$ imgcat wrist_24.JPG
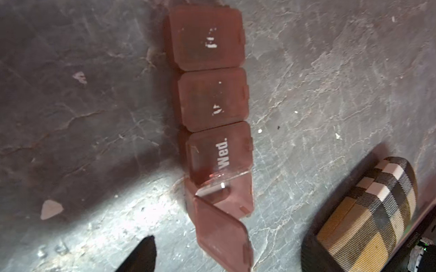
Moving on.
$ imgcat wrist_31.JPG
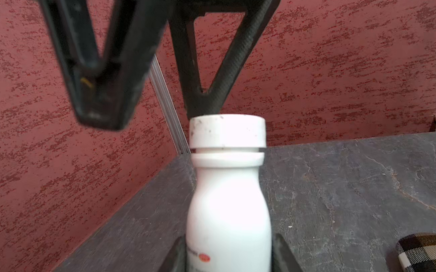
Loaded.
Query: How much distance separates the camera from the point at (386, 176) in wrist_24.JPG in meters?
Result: 0.220m
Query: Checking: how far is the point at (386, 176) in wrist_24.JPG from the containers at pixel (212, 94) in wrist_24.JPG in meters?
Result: 0.209m
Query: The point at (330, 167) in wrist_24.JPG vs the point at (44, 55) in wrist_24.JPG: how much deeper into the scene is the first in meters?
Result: 0.111m
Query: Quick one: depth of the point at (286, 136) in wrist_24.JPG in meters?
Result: 0.178m
